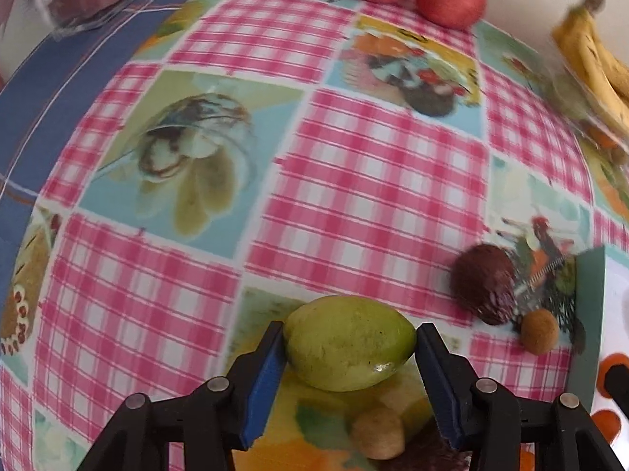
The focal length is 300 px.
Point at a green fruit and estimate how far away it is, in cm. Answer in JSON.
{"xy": [350, 348], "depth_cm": 9.4}
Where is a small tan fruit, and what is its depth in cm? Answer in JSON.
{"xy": [377, 432], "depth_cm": 10.4}
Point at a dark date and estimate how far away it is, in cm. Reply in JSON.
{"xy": [422, 463], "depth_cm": 10.0}
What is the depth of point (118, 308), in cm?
11.2
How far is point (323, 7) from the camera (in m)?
0.194
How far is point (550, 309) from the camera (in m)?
0.159
